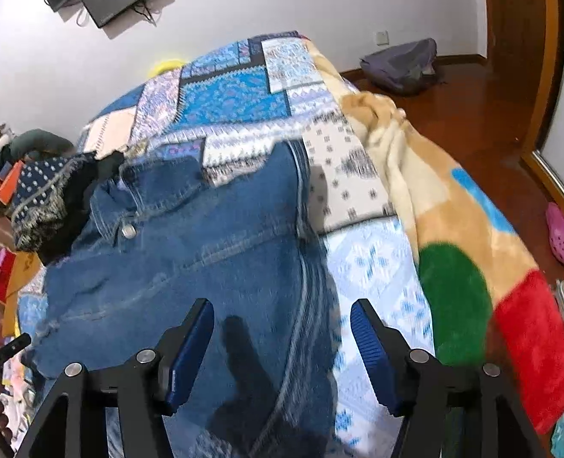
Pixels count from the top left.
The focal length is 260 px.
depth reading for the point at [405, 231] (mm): 174
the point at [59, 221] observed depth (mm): 366
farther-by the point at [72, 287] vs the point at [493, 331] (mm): 168
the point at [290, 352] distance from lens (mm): 124
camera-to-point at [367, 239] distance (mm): 168
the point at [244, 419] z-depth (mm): 107
